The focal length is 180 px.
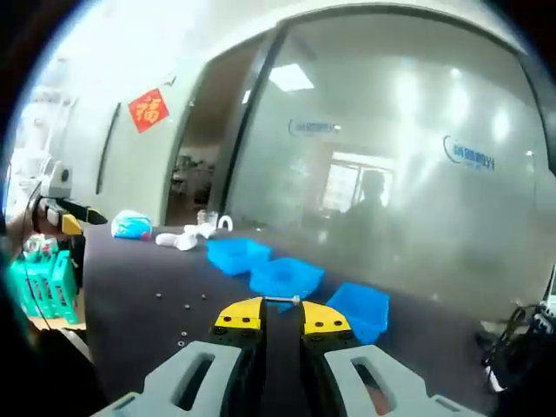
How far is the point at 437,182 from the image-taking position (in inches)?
18.03

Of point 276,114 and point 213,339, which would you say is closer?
point 213,339

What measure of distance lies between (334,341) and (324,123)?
76.2cm

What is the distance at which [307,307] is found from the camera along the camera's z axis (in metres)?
0.10

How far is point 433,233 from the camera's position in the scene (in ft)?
1.53

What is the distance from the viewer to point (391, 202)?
0.55m

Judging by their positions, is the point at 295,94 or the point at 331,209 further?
the point at 295,94

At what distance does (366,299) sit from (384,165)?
1.443 ft

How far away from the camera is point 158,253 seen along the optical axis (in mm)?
406

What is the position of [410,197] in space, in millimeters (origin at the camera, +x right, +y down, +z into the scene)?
(408, -56, 514)

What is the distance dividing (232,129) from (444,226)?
106.9cm

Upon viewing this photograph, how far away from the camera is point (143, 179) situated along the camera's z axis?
4.127ft

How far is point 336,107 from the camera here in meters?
0.65

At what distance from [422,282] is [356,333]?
40.4cm

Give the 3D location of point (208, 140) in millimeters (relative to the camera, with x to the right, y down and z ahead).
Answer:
(-631, -595, 1299)

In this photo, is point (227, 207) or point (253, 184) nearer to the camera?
point (253, 184)

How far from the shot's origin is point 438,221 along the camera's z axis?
458 millimetres

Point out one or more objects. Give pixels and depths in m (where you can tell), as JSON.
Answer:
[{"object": "small screw", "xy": [283, 300]}, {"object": "bins", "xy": [287, 275], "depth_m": 0.497}]
